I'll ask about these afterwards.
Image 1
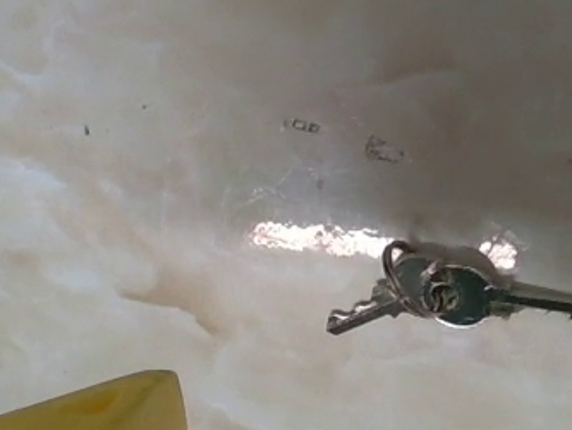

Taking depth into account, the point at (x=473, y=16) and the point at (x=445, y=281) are 0.050 m apart.
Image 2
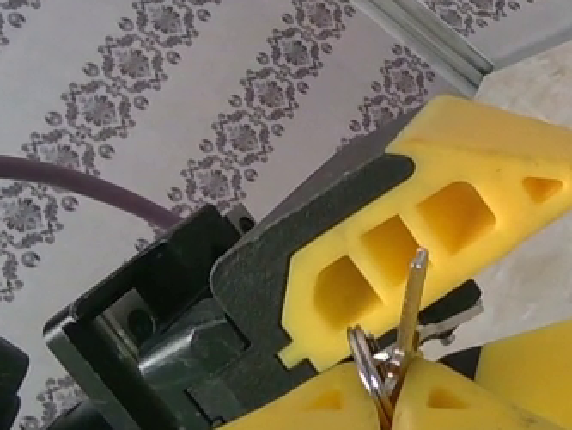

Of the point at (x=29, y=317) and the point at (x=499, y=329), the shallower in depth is the point at (x=499, y=329).
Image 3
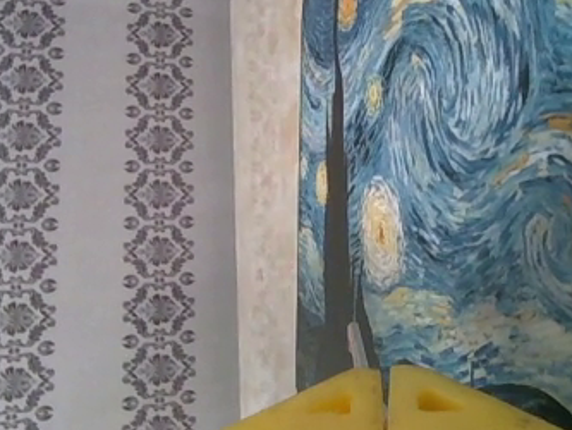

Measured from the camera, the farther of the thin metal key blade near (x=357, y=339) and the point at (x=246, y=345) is the point at (x=246, y=345).
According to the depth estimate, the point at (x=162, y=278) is 0.741 m from the camera.
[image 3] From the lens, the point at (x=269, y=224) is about 0.560 m away.
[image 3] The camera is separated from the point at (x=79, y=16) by 0.750 m.
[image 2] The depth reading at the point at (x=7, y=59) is 0.664 m.
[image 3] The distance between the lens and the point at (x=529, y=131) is 0.092 m.
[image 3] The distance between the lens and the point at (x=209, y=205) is 0.761 m.
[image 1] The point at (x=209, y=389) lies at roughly 0.162 m from the camera.
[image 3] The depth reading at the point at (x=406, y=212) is 0.129 m.
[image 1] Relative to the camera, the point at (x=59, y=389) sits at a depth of 0.183 m.
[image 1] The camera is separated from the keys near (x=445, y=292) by 0.128 m.
